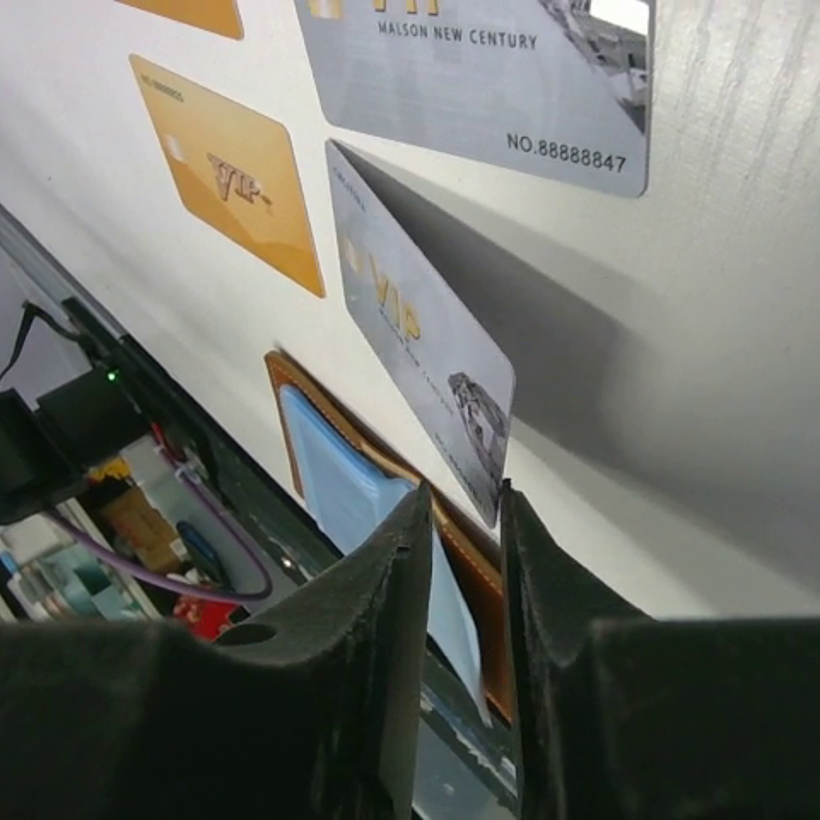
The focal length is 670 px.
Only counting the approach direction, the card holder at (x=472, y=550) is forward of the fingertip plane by 24 mm.
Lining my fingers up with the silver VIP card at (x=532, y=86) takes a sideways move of 13 mm to the right.
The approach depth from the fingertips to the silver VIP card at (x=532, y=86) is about 30 mm.
